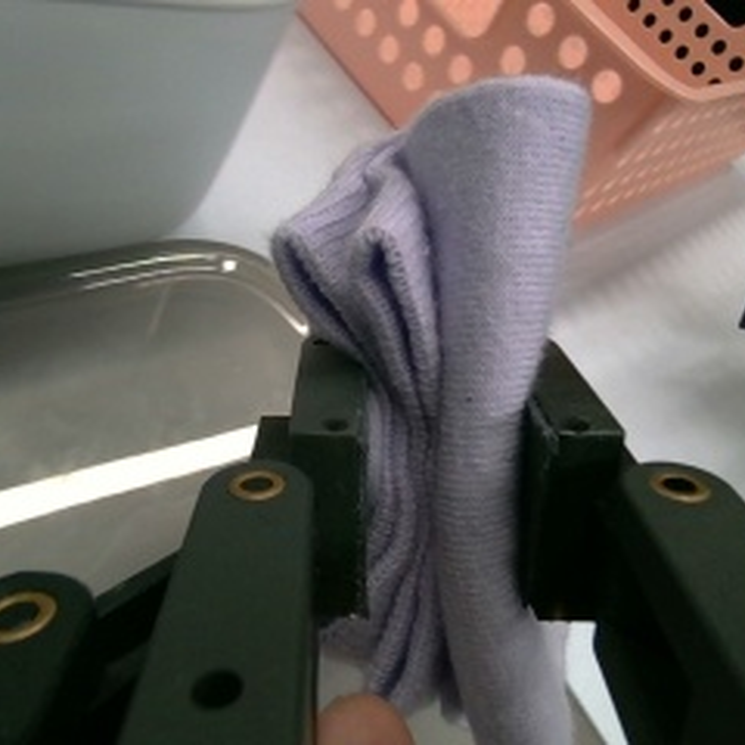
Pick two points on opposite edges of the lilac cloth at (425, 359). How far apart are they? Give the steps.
Real span ≈ 8.0 cm
Edge pixels: (415, 707), (433, 105)
Span in pixels = √((433 − 415)² + (707 − 105)²) = 602 px
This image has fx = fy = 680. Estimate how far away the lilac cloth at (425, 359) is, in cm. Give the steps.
Depth = focal length × real span ÷ span in pixels = 680 × 8.0 ÷ 602 = 9.0 cm
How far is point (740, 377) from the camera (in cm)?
29.0
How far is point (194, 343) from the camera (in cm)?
17.0
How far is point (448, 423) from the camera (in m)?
0.085
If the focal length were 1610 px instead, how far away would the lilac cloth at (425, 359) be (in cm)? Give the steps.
Depth = focal length × real span ÷ span in pixels = 1610 × 8.0 ÷ 602 = 21.4 cm
